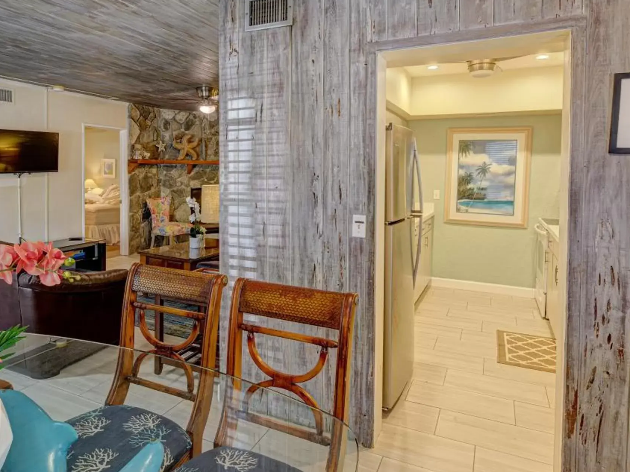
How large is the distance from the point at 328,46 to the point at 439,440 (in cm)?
217

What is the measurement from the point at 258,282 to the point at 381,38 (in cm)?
135

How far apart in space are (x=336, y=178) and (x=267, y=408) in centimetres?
116

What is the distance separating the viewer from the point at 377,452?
2.45 metres

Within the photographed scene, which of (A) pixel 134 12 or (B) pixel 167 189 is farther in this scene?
(B) pixel 167 189

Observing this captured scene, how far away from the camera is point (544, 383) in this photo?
328 centimetres

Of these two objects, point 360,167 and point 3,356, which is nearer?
point 3,356

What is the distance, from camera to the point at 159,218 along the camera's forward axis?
7154mm

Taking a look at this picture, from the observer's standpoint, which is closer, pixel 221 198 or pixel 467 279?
pixel 221 198

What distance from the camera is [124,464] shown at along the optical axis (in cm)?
137

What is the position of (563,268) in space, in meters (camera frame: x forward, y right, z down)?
(2.09, 1.08, 0.13)

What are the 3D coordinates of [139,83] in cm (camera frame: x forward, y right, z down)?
(526, -224, -195)

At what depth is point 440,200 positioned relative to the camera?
18.0 ft

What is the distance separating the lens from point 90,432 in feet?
4.88

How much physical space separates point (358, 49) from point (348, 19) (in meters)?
0.17

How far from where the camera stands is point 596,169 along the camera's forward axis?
6.29 ft

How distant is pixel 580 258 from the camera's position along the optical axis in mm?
1998

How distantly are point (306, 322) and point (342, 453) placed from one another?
1.33ft

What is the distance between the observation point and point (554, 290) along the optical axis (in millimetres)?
3927

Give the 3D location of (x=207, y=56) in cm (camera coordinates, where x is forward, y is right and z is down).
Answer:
(404, -105, -176)

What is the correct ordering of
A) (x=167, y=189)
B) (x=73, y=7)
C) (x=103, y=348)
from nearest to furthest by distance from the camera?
(x=103, y=348), (x=73, y=7), (x=167, y=189)

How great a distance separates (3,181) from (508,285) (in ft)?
20.0

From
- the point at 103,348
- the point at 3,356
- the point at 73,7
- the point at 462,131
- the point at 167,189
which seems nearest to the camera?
the point at 3,356
